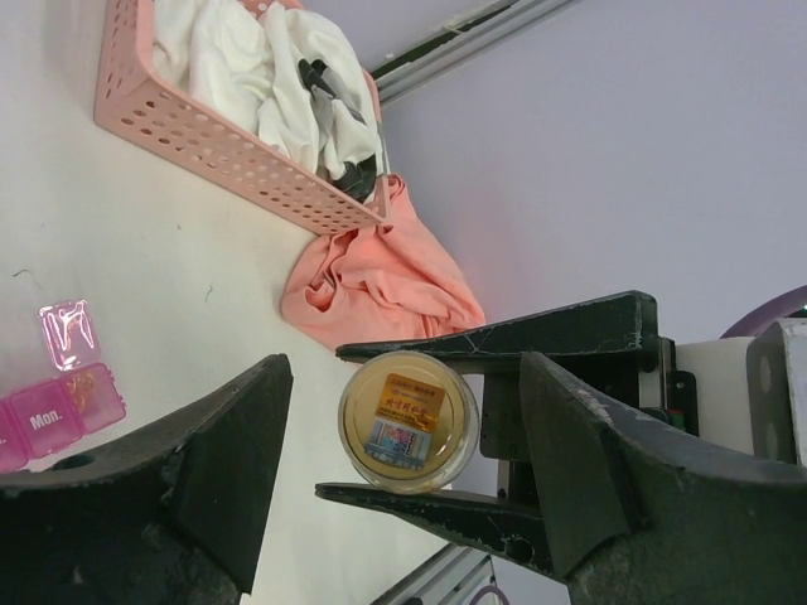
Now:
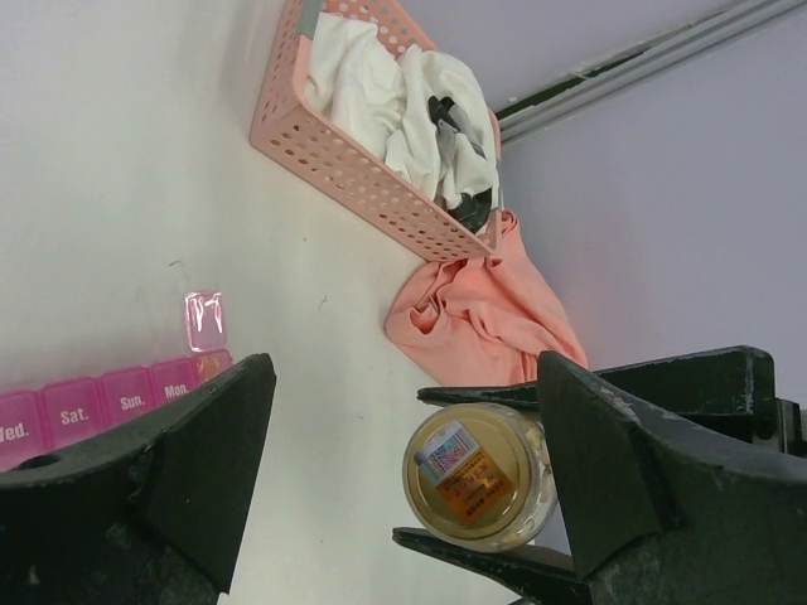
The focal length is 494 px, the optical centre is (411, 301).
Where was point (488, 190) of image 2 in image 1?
[372, 157]
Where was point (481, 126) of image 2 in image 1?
[357, 90]
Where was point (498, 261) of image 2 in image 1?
[390, 228]
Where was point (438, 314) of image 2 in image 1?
[334, 289]
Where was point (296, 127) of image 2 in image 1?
[150, 104]
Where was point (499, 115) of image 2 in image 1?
[376, 74]
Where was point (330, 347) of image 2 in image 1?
[224, 339]
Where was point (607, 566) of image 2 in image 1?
on the gripper
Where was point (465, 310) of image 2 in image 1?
[362, 281]
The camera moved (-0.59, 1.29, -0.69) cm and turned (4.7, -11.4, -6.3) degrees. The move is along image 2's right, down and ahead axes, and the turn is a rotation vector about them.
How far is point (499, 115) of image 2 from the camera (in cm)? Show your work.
In image 1: (376, 74)
Lens distortion: small
Corrected for the turn = (376, 74) rotated by (-4.7, 11.4, 6.3) degrees = (497, 122)
Disparity in y = 122 - 115 = 7 px, too small to triangulate
Estimated depth ≈ 87.1 cm
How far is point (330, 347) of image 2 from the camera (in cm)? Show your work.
In image 1: (224, 339)
Lens distortion: small
Corrected for the turn = (224, 339) rotated by (-4.7, 11.4, 6.3) degrees = (324, 362)
Disparity in y = 362 - 347 = 15 px
Pixels from centre = 362 - 301 = 61 px
Depth = (focal length × move down - pixels from centre × move ahead) / disparity = (494 × 1.29 - 61 × (-0.69)) / 15 = (637.26 - (-42.09)) / 15 = 679.35 / 15 = 45.3 cm
